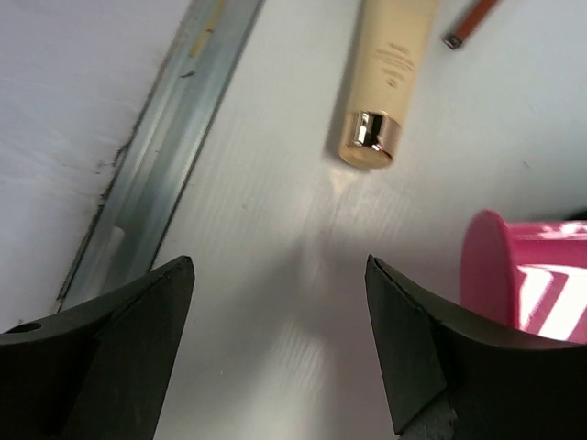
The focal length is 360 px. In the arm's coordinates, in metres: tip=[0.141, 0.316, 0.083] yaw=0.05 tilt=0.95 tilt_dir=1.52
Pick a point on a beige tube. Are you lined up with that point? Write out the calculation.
Beige tube: at (396, 27)
Spot straight below the gripper: (267, 259)
Gap right in the image ≈ 0.073 m
Gap up in the image ≈ 0.138 m
Image right, in the arm's axes = (cos(yaw), sin(yaw)) = (cos(0.05), sin(0.05)) = (0.999, 0.050)
Image up, in the arm's axes = (-sin(yaw), cos(yaw)) = (-0.050, 0.999)
Move = gap right × image right + gap up × image up = 0.073 × (0.999, 0.050) + 0.138 × (-0.050, 0.999) = (0.066, 0.142) m
New position = tip + move = (0.141, 0.316) + (0.066, 0.142) = (0.207, 0.458) m
Distance to move = √(0.066² + 0.142²) = 0.157 m
Lined up (within 0.02 m)? 0.157 ≥ 0.02, so no
